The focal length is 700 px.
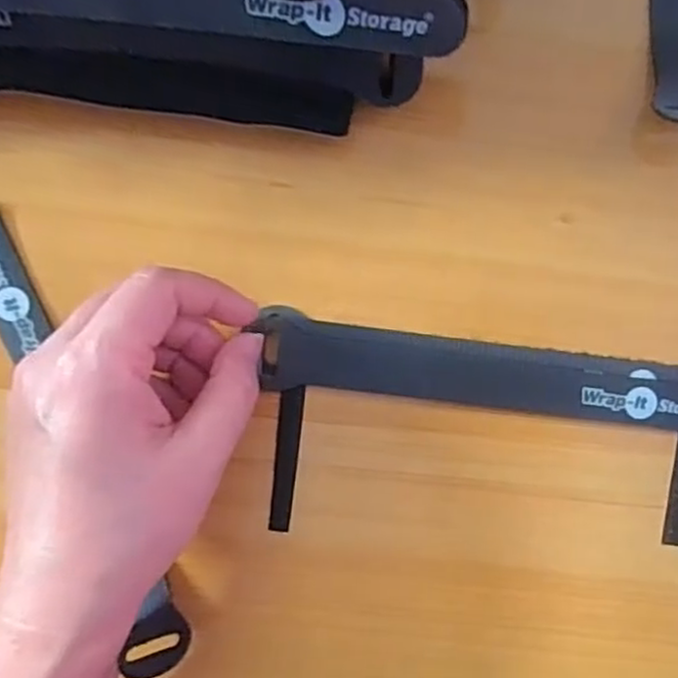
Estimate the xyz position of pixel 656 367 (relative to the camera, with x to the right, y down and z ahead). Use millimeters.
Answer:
(130, 12, 262)

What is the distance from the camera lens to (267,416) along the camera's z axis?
0.950 ft

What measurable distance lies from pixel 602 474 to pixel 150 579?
0.555ft

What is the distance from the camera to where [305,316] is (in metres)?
0.288

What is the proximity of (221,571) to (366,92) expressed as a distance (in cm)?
19.5

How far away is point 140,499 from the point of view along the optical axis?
0.235 metres

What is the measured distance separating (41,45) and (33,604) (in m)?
0.190

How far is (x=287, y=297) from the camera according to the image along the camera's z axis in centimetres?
29.0

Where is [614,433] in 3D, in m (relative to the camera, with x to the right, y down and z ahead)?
(0.112, 0.039, 0.263)

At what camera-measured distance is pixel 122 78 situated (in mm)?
294

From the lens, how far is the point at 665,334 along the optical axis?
0.864 ft

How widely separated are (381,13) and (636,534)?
0.213m

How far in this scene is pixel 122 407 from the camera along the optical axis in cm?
23.2

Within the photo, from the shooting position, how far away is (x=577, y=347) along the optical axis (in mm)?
270

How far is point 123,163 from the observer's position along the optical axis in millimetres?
314

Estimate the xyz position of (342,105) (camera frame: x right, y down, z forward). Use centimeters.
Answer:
(0.6, -8.6, 27.8)
